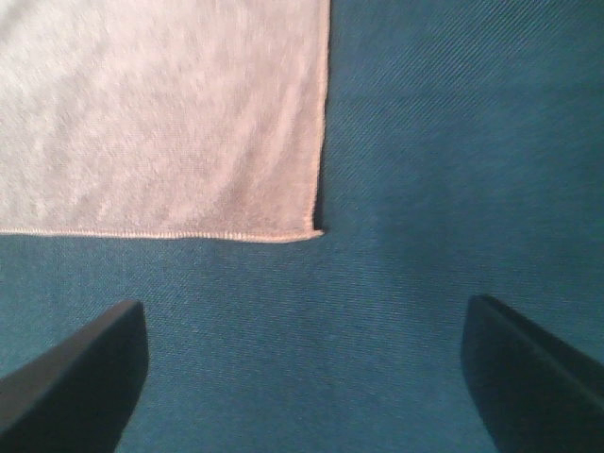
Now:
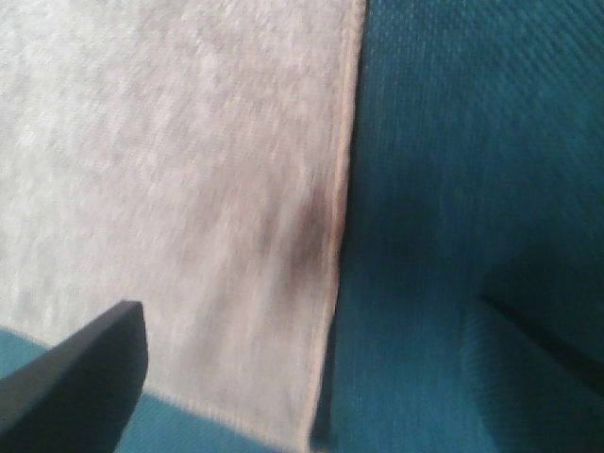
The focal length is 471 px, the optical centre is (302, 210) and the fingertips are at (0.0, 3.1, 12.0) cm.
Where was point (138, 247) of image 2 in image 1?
[187, 137]
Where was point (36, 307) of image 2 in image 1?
[92, 207]
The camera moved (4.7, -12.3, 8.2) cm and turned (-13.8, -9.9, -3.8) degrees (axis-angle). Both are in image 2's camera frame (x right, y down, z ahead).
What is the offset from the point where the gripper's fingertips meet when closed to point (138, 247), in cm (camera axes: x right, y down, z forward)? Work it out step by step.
Same point in image 1: (187, 137)
Lens distortion: small
With the camera's turn undone = (187, 137) rotated by (13.8, 9.9, 3.8) degrees = (275, 12)
Parallax in y = 12 - 247 = -235 px
Pixels from centre = 12 - 210 = -198 px
Depth = (focal length × move down - pixels from centre × move ahead) / parallax = (471 × (-12.3) - (-198) × 8.2) / (-235) = (-5793.3 - (-1623.6)) / (-235) = -4169.7 / (-235) = 17.7 cm
Right of the camera = (x - centre x) × depth / focal length = (138 - 302) × 17.7 / 471 = -6.2 cm
Down from the camera = (y - centre y) × depth / focal length = (247 - 210) × 17.7 / 471 = 1.4 cm
Offset = (right, down, depth) - fingertips = (-6.2, 1.4, 17.7) - (0.0, 3.1, 12.0) = (-6.2, -1.7, 5.7) cm
Between the fingers? no
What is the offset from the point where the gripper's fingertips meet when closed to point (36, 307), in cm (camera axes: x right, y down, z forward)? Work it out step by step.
Same point in image 1: (92, 207)
Lens distortion: small
With the camera's turn undone = (92, 207) rotated by (13.8, 9.9, 3.8) degrees = (183, 83)
Parallax in y = 83 - 307 = -224 px
Pixels from centre = 83 - 210 = -127 px
Depth = (focal length × move down - pixels from centre × move ahead) / parallax = (471 × (-12.3) - (-127) × 8.2) / (-224) = (-5793.3 - (-1041.4)) / (-224) = -4751.9 / (-224) = 21.2 cm
Right of the camera ≈ -11.8 cm
Down from the camera ≈ 4.3 cm
Offset = (right, down, depth) - fingertips = (-11.8, 4.3, 21.2) - (0.0, 3.1, 12.0) = (-11.8, 1.2, 9.2) cm
Between the fingers? no
